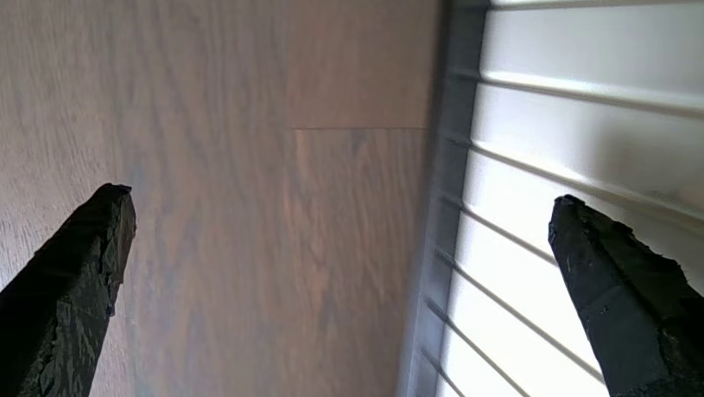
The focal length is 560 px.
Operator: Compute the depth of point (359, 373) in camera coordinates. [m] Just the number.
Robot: 0.541
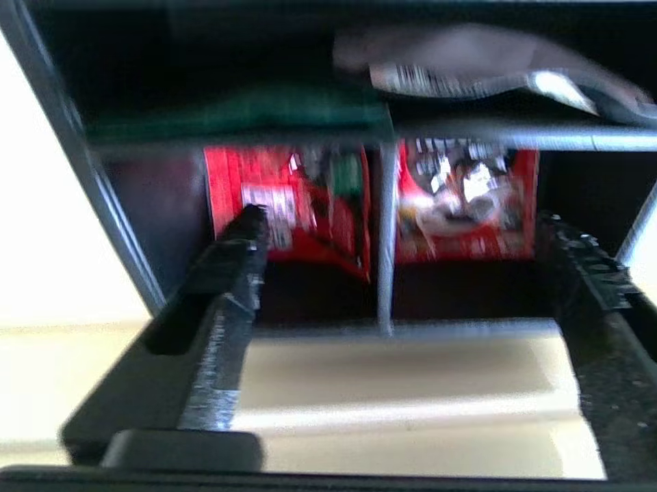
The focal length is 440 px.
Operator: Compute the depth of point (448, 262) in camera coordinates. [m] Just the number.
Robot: 0.199
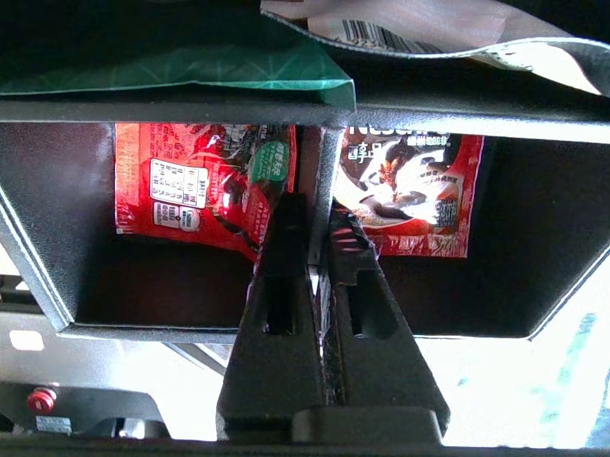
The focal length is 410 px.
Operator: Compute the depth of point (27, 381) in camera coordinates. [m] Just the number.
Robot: 0.418
